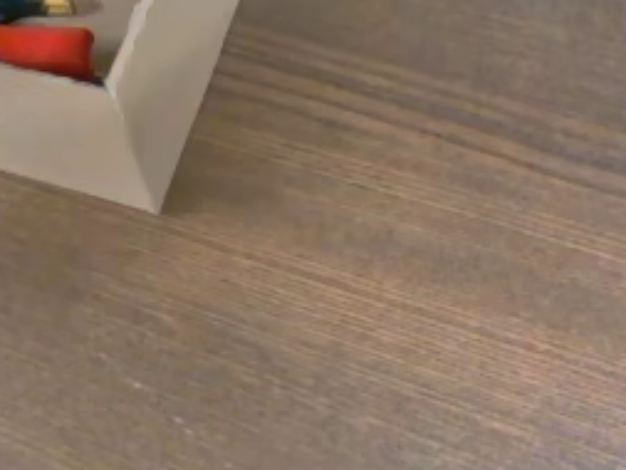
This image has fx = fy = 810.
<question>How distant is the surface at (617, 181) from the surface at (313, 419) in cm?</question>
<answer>15.4</answer>
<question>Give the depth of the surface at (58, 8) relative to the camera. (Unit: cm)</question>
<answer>36.1</answer>
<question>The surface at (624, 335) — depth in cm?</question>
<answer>32.3</answer>
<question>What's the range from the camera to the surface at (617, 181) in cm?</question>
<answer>34.5</answer>
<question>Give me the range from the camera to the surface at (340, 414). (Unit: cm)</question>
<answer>30.8</answer>
